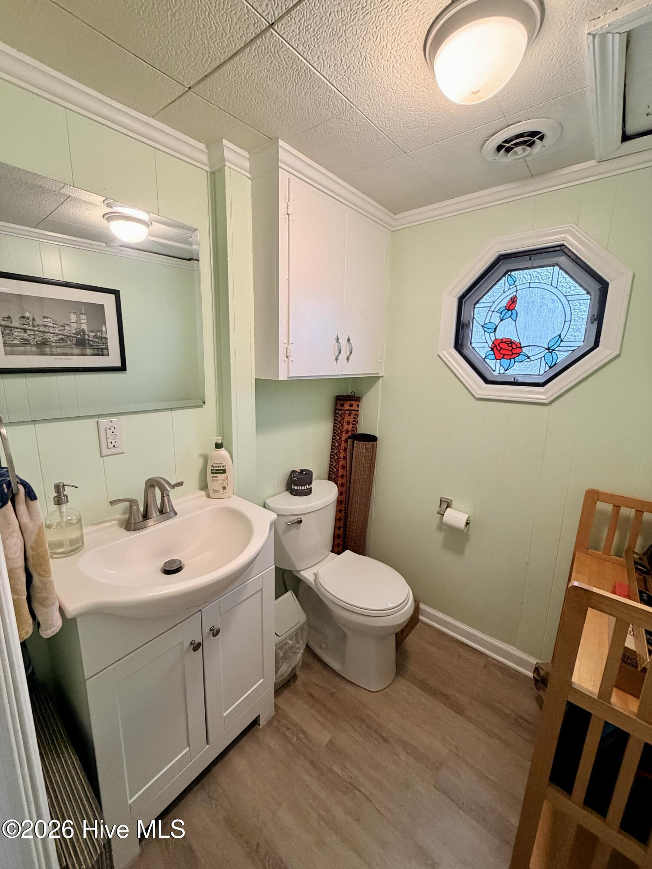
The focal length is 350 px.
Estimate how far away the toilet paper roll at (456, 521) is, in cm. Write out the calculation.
Edges: (443, 514), (469, 523)
Physical span: about 13.1 cm
Apparent span = sqrt((469 - 443)^2 + (523 - 514)^2) = 28 px
Depth = focal length * physical span / apparent span = 350 * 13.1 / 28 = 163.8 cm
